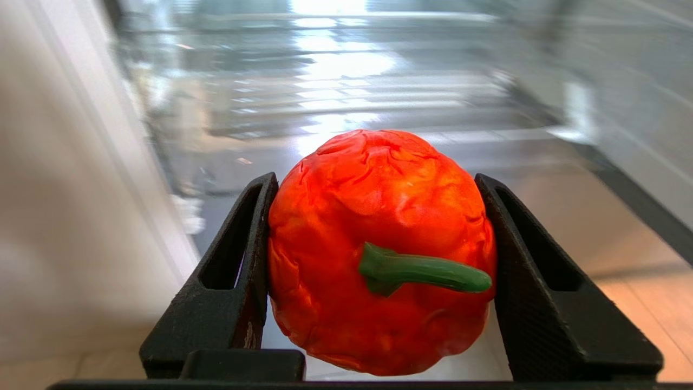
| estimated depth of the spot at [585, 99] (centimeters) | 38 |
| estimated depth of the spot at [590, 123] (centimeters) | 39 |
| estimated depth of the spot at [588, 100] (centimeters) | 37 |
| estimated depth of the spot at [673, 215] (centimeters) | 34 |
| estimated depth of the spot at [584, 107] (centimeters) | 38 |
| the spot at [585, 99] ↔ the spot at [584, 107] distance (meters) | 0.01 |
